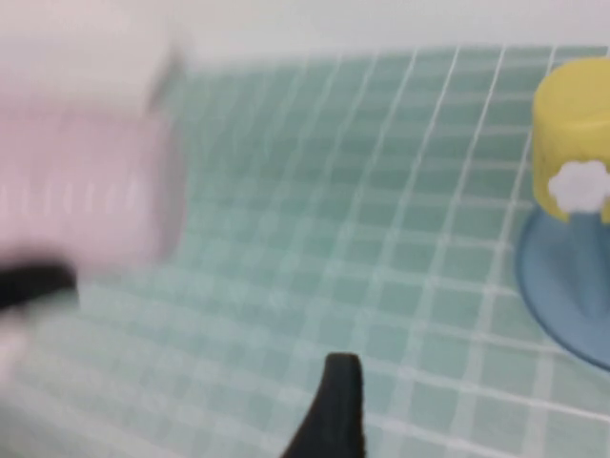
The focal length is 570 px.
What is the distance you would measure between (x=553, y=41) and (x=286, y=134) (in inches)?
11.32

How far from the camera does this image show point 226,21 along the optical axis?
756mm

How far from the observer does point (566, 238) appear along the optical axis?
43.4cm

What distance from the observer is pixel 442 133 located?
56.0cm

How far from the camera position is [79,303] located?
25.94 inches

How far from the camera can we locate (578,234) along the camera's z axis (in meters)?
0.329

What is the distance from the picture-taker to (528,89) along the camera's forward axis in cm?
54.0

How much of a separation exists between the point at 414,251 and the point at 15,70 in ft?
2.971

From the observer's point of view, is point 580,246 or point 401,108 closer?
point 580,246

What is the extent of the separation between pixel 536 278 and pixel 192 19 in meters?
0.580

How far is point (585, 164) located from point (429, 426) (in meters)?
0.216

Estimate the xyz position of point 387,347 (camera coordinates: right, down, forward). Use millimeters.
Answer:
(73, 90, 466)

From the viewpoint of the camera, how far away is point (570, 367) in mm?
391

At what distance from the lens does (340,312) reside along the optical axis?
504 millimetres

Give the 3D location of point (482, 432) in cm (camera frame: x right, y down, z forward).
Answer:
(12.7, 13.4, 39.8)

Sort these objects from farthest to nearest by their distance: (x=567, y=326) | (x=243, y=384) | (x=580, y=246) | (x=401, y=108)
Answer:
(x=401, y=108) → (x=243, y=384) → (x=567, y=326) → (x=580, y=246)

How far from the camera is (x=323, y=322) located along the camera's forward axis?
50.7 cm

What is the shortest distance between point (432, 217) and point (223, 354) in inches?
8.96

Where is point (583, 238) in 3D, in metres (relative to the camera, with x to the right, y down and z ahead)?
(0.163, 0.001, 0.330)

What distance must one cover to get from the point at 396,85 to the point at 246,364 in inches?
13.22

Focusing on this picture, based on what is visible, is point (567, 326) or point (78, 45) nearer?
point (567, 326)

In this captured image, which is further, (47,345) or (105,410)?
(47,345)

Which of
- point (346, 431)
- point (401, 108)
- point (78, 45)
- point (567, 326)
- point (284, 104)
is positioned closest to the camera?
point (346, 431)
